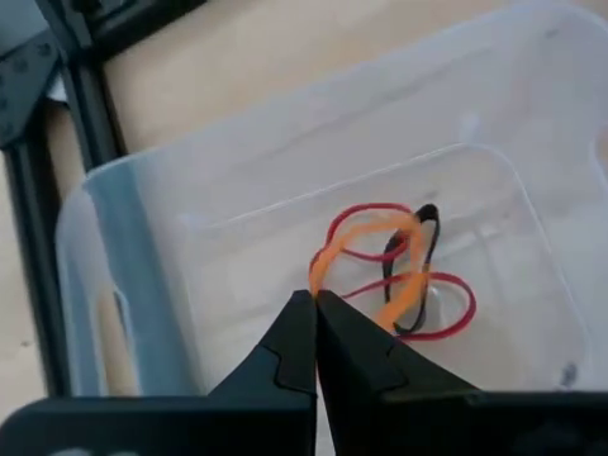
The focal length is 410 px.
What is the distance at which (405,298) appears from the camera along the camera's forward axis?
0.203 m

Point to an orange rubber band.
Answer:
(371, 234)

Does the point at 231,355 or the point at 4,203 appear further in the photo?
the point at 4,203

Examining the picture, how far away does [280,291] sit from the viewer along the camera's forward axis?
219mm

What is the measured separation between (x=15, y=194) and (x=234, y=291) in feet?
0.508

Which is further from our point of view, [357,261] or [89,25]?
[89,25]

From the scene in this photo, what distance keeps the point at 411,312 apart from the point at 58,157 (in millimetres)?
242

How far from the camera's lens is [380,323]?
0.202 m

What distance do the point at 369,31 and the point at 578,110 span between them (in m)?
0.116

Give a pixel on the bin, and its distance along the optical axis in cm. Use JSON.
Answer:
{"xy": [117, 190], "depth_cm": 23.6}

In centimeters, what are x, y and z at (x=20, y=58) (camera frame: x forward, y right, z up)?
(25.9, -19.0, 11.3)

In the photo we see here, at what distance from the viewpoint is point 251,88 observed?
9.79 inches

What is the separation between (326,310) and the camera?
0.091 m

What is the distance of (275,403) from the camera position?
35 mm

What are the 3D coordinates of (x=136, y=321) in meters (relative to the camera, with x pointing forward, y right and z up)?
(0.209, -0.089, -0.049)

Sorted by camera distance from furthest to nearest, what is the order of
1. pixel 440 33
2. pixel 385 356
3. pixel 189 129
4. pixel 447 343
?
pixel 189 129, pixel 440 33, pixel 447 343, pixel 385 356

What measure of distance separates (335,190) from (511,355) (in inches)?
4.51

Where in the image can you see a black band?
(430,222)

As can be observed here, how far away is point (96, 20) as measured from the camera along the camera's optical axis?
0.259 metres

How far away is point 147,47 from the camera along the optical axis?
0.271 m
